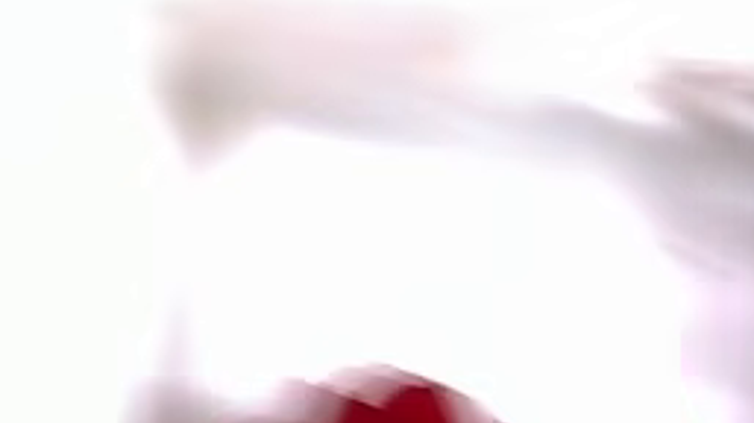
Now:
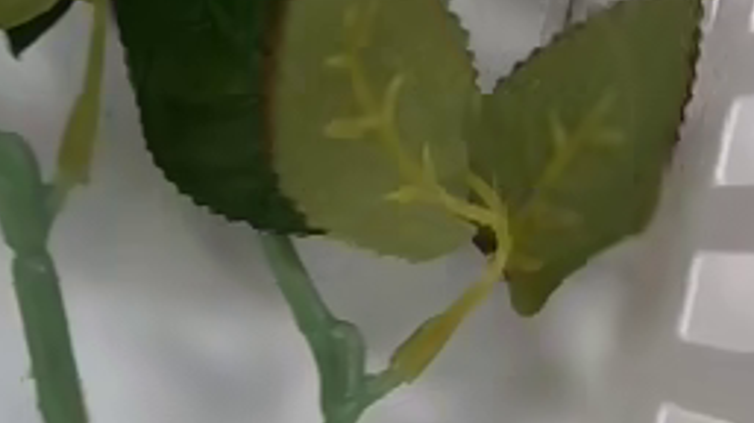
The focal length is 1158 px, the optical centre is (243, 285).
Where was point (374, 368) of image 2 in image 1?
out of view
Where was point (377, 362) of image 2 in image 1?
out of view
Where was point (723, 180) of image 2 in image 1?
out of view
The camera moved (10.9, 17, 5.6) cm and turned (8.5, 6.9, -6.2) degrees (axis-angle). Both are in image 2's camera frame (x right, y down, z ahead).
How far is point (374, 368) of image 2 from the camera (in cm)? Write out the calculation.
Match in image 1: out of view, so can't triangulate
Depth ≈ 18.4 cm
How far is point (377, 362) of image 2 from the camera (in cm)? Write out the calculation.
Match in image 1: out of view, so can't triangulate
Depth ≈ 18.5 cm
